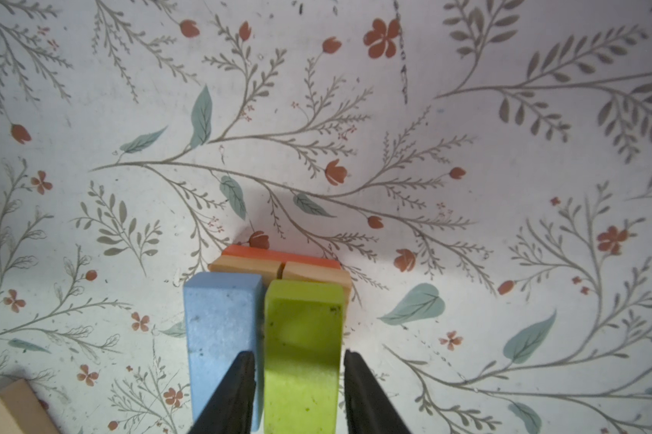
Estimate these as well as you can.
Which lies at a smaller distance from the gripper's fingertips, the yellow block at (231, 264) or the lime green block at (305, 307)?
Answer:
The lime green block.
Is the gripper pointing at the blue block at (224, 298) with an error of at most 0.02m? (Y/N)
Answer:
N.
